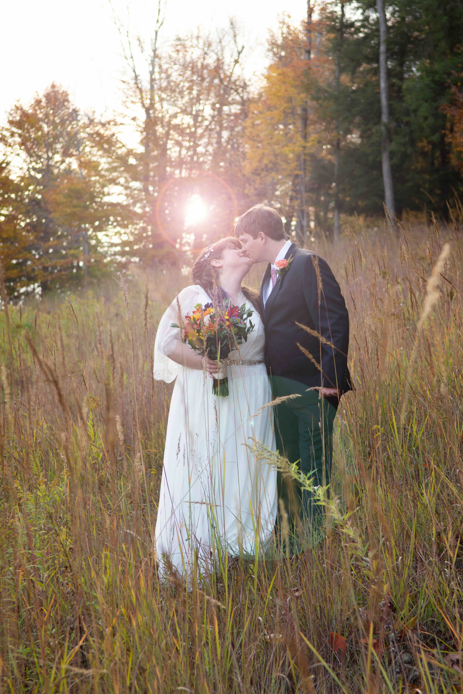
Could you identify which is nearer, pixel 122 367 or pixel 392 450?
pixel 392 450

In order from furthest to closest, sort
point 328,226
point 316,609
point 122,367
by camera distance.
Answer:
point 328,226
point 122,367
point 316,609

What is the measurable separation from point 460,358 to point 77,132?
19207mm

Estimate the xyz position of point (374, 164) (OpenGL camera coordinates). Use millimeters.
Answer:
(5084, 6513, -15540)

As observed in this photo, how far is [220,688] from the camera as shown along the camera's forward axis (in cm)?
129

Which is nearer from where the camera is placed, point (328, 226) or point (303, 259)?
point (303, 259)

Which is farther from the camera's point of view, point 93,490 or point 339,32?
point 339,32

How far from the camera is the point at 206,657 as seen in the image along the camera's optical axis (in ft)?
4.47

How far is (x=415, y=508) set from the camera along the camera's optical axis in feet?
6.66

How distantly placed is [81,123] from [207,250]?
14387mm

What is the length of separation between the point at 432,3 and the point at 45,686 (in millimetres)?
16880

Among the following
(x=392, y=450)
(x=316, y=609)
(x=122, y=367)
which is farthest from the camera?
(x=122, y=367)

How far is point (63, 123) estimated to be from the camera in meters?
18.2

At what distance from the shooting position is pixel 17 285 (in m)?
16.9

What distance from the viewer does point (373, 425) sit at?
8.87 ft

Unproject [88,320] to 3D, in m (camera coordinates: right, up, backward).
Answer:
(-2.56, 0.48, -7.79)

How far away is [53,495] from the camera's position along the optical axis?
2.56m

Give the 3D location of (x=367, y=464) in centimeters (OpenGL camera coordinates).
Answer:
(81, -70, -261)

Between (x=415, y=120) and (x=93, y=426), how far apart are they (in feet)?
46.2

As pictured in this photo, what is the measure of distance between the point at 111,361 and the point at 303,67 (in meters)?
16.9

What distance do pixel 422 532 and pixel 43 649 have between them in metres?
1.54

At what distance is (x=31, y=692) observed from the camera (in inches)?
55.3

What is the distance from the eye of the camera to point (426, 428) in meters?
2.49
